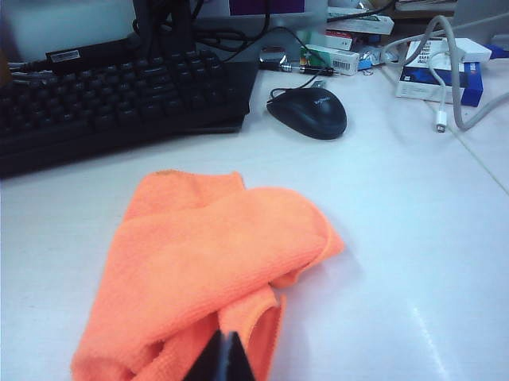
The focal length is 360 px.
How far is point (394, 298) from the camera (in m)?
0.235
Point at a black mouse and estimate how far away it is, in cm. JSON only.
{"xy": [309, 111], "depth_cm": 39.2}
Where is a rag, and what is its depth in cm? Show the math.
Pixel: (215, 263)
Endpoints: (106, 260), (282, 319)
Size in the image = √((282 - 106)² + (319 - 260)²) = 186 px
Real size ≈ 12.1 cm
Distance = focal length · real size / size in the image = 360 · 12.1 / 186 = 23.4 cm
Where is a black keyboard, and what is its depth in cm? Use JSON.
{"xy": [112, 95], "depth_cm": 40.4}
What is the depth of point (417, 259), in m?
0.259
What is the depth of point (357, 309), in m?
0.231
